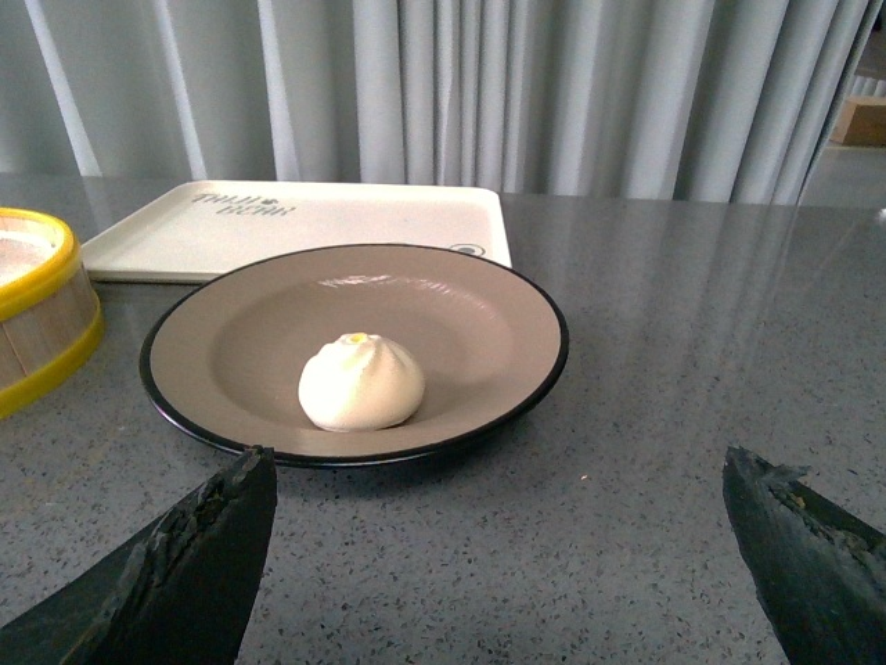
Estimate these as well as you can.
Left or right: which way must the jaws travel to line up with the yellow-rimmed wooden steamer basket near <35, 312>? Left
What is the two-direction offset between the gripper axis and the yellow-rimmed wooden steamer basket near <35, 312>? Left: 24.3 cm, then down: 7.4 cm
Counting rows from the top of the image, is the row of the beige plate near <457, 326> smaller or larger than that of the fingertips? Smaller
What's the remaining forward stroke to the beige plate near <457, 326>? 23.5 cm
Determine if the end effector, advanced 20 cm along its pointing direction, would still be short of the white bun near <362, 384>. Nope
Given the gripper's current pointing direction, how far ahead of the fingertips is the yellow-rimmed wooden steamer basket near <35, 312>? 20.3 cm
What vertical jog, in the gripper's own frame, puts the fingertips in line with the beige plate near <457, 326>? Down: 10.1 cm
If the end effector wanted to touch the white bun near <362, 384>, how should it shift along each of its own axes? Left: 4.3 cm, then down: 6.6 cm, then forward: 12.0 cm
